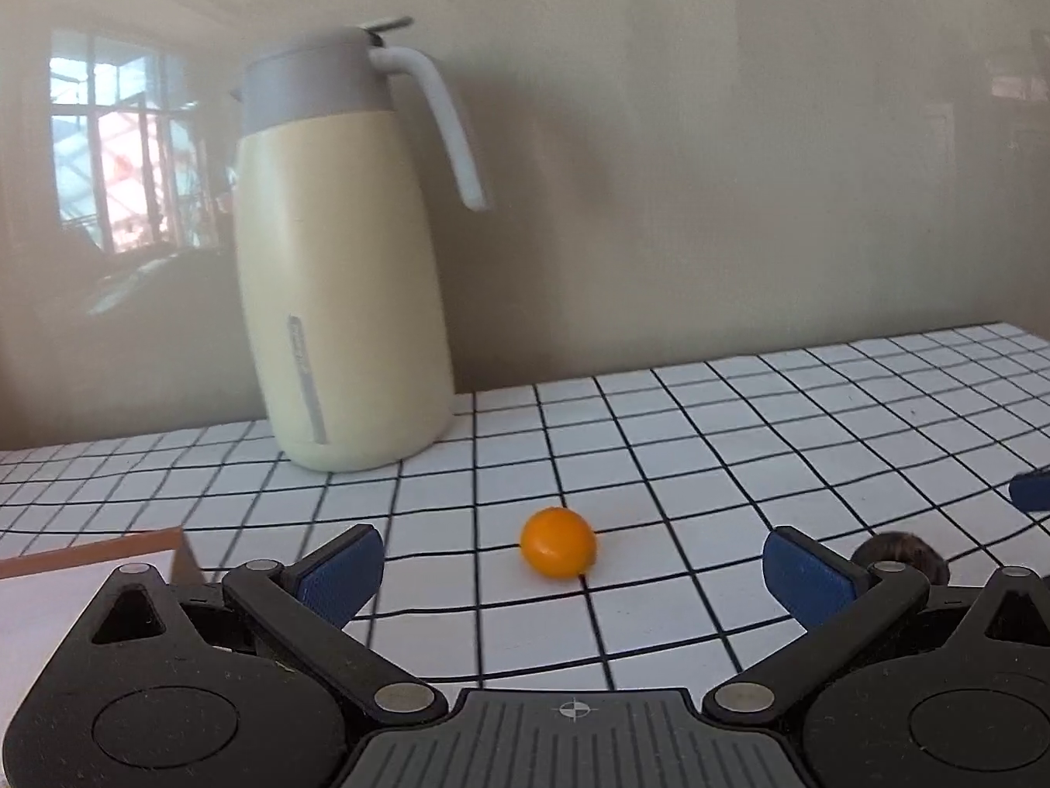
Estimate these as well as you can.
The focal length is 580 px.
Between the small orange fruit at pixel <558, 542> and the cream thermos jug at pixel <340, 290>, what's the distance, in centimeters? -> 18.9 centimeters
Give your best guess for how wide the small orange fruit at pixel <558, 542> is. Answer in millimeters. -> 34 millimeters
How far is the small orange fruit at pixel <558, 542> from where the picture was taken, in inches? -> 9.4 inches
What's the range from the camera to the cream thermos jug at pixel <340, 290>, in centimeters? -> 30.9 centimeters
